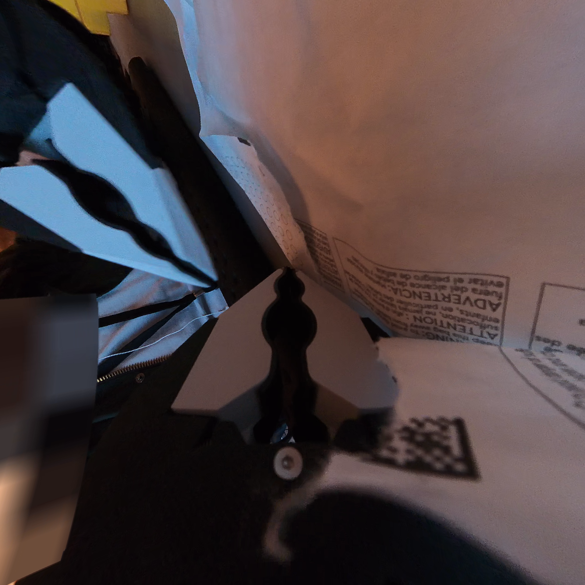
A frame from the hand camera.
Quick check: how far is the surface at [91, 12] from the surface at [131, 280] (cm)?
31.2 cm.
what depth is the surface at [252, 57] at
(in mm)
93 mm.
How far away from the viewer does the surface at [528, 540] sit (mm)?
38 mm.
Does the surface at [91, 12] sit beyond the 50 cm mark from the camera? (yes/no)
No.
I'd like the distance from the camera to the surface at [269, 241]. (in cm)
17.3 cm.
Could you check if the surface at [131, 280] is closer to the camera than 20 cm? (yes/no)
No.
